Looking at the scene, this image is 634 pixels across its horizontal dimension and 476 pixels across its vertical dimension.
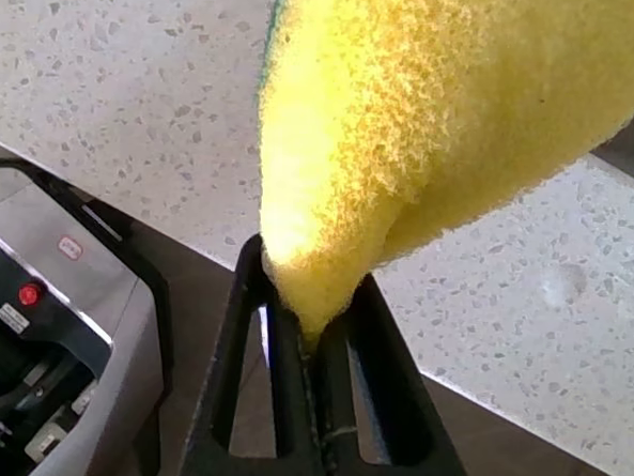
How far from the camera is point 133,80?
25.3 centimetres

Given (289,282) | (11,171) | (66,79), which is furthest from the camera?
(11,171)

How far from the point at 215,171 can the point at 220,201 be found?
1.1cm

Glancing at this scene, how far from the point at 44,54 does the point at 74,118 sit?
0.083 feet

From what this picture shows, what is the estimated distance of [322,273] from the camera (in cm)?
10.0

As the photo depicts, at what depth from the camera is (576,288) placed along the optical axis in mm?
280

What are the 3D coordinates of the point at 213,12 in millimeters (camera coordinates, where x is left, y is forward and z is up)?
(38, 251, 81)

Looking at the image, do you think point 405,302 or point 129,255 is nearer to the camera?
point 405,302

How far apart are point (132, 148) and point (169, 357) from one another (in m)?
0.78

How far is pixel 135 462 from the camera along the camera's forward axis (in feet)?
3.38

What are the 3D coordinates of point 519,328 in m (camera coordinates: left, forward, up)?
(-0.078, 0.280, -0.036)

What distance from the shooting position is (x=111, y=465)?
1.00 meters

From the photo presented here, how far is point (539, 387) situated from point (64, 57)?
226 mm

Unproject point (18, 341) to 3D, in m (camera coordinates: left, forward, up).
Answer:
(0.446, 0.976, -0.154)

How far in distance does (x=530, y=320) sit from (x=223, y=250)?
12.4 cm

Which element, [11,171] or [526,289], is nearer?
[526,289]

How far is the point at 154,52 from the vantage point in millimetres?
251

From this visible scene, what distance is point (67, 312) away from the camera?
0.94 m

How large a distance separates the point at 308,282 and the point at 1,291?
944mm

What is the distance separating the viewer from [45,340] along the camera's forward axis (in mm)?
957

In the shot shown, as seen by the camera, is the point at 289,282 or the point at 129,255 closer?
the point at 289,282

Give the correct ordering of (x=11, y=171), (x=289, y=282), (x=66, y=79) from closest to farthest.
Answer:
(x=289, y=282)
(x=66, y=79)
(x=11, y=171)

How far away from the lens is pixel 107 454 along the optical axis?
0.99 metres
